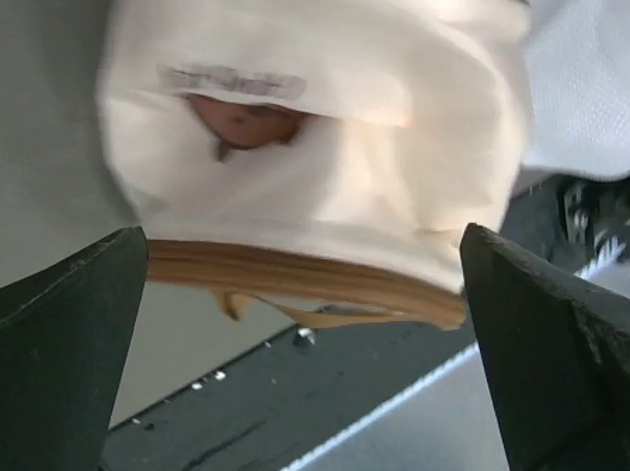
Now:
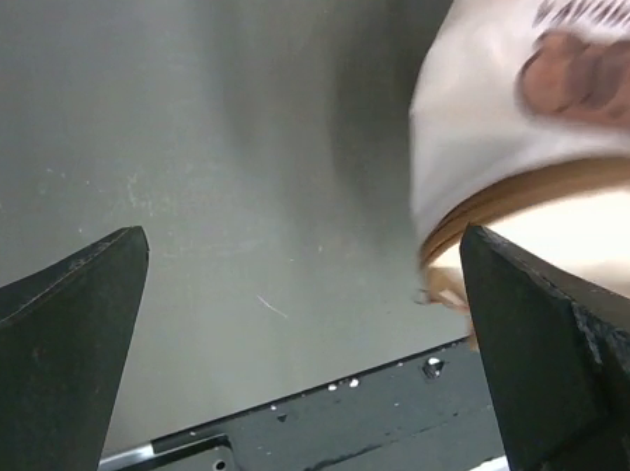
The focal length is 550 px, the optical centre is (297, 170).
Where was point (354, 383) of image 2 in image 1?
[220, 375]
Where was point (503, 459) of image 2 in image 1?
[402, 396]
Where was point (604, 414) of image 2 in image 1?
on the gripper
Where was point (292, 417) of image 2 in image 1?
[161, 422]
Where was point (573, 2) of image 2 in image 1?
moved
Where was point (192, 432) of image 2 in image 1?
hidden
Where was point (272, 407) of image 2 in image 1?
[135, 421]
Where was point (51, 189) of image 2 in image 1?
out of view
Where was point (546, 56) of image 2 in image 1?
moved
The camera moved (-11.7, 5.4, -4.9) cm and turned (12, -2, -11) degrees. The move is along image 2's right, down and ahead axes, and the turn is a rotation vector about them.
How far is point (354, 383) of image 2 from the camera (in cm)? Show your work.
Same point in image 1: (220, 375)
Lens distortion: small
Without the rotation = (220, 375) rotated by (-12, 2, 11) degrees = (179, 498)
Parallax in x = 179 − 354 = -175 px
Pixels from centre = 179 − 297 = -118 px
Depth = (focal length × move right − pixels from centre × move ahead) ÷ parallax = (550 × (-11.7) − (-118) × (-4.9)) ÷ (-175) = (-6435 − 578.2) ÷ (-175) = -7013.2 ÷ (-175) = 40.1 cm
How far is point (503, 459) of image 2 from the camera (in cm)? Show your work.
Same point in image 1: (402, 396)
Lens distortion: small
Without the rotation = (402, 396) rotated by (-12, 2, 11) degrees = (373, 568)
Parallax in x = 373 − 503 = -130 px
Pixels from centre = 373 − 297 = 76 px
Depth = (focal length × move right − pixels from centre × move ahead) ÷ parallax = (550 × (-11.7) − 76 × (-4.9)) ÷ (-130) = (-6435 − (-372.4)) ÷ (-130) = -6062.6 ÷ (-130) = 46.6 cm
